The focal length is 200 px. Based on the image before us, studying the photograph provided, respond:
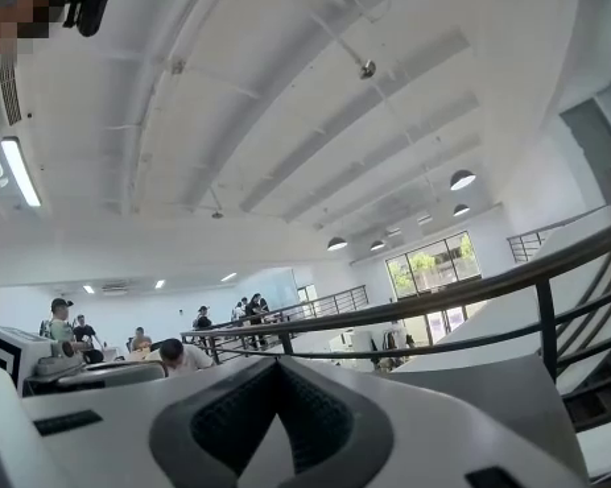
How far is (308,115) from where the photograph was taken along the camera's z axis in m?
3.317

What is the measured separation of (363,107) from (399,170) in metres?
2.938

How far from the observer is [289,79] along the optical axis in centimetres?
227.0

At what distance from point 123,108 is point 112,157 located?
932 mm

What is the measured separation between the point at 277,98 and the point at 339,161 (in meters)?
2.689

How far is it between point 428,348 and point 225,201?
530.3cm

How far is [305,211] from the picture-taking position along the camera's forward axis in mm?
6354

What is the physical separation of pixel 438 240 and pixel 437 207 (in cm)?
121.9

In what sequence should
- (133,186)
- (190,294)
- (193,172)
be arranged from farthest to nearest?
1. (190,294)
2. (193,172)
3. (133,186)

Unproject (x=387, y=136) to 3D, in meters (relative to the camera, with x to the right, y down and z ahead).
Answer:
(1.930, -2.490, 4.316)

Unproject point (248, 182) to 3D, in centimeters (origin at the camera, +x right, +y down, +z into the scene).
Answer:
(-135.2, -151.7, 465.9)

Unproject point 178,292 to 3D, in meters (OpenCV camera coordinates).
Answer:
(-4.443, 1.665, 6.034)

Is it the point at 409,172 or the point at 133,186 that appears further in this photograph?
the point at 409,172

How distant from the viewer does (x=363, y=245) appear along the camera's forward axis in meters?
8.136

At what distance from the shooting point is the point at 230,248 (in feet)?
16.819

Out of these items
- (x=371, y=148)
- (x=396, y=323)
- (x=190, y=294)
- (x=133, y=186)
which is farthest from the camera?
(x=396, y=323)

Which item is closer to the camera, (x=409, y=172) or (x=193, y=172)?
(x=193, y=172)

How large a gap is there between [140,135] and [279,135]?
7.756 ft

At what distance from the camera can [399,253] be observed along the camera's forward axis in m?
7.626

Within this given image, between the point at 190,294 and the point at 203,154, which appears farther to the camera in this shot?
the point at 190,294

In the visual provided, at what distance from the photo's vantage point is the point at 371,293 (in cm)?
787.8

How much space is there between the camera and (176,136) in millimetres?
2563

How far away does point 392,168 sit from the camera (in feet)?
17.873
